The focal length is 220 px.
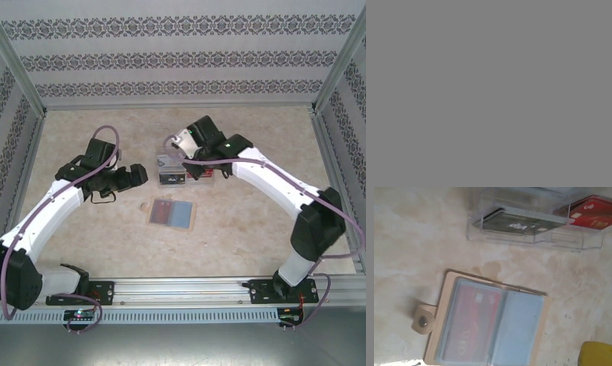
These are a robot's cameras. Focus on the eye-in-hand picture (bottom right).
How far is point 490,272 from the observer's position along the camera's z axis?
0.878ft

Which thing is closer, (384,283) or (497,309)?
(384,283)

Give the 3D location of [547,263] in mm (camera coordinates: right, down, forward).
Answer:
(76, -18, 317)

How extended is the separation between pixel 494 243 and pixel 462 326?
10.4 centimetres

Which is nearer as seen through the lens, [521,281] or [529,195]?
[529,195]

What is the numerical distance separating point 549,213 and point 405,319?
0.676ft

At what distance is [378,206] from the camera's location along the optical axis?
0.193 meters

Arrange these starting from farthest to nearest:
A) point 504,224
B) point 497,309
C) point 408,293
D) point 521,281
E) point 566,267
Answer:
point 566,267 → point 521,281 → point 497,309 → point 504,224 → point 408,293

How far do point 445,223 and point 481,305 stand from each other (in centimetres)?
10.0

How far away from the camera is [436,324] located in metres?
0.233

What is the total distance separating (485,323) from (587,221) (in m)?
0.177

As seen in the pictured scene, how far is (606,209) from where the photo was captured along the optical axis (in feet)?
0.856

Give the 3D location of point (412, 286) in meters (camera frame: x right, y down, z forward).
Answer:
(-0.082, 0.010, 0.219)

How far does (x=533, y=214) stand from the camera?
0.723 ft

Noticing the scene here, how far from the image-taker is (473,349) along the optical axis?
0.256m

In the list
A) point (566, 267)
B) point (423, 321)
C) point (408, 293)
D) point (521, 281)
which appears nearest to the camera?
point (423, 321)

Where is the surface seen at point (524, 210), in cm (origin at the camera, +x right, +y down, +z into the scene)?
(3.0, -6.3, 21.4)

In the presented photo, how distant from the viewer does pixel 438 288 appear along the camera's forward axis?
233mm

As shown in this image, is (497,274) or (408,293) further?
(497,274)

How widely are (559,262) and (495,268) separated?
0.359ft

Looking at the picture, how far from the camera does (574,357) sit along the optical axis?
1.210ft

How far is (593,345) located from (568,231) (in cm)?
26.5

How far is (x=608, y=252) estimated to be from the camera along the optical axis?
0.389m
